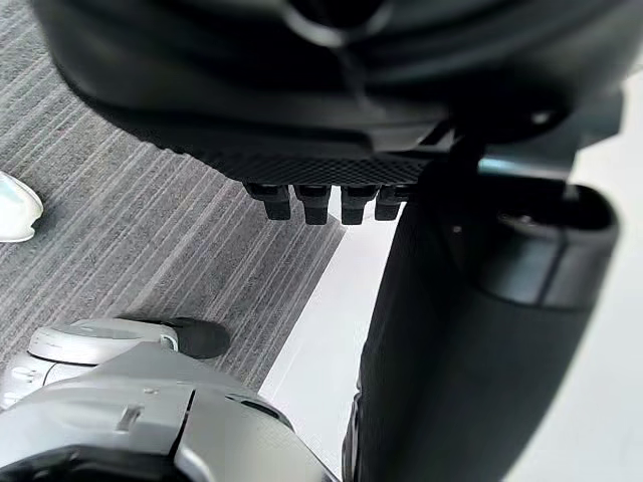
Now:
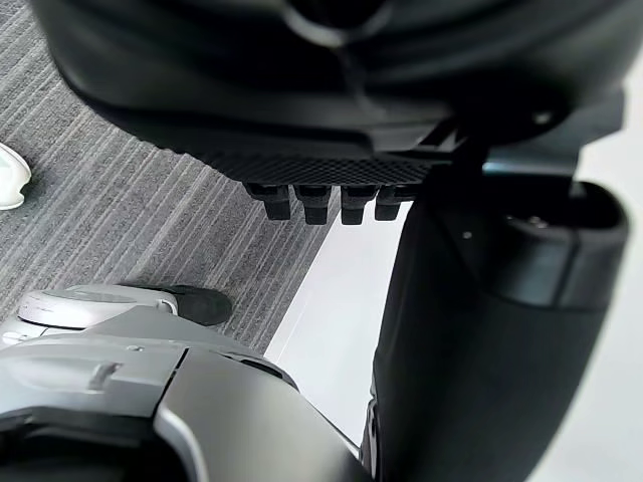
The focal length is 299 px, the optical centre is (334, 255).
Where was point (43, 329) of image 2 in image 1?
[52, 365]
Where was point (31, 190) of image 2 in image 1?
[42, 224]
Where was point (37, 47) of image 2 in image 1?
[57, 90]
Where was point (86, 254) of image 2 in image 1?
[90, 286]
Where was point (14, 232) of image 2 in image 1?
[21, 264]
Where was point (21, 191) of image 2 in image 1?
[33, 225]
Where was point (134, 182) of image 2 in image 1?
[141, 217]
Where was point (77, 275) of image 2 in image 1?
[80, 307]
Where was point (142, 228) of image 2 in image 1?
[146, 261]
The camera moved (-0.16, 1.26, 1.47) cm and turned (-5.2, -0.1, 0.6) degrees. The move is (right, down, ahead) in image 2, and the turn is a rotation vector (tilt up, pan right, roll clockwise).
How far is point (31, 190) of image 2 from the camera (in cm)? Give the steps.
Match in image 1: (42, 224)
Lens distortion: small
With the camera's turn undone = (42, 224) rotated by (5.2, 0.1, -0.6) degrees = (39, 199)
Parallax in y = 199 − 190 = 9 px, too small to triangulate
Estimated depth ≈ 49.0 cm
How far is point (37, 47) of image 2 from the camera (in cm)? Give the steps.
Match in image 1: (57, 90)
Lens distortion: too large to triangulate
Estimated depth ≈ 49.9 cm
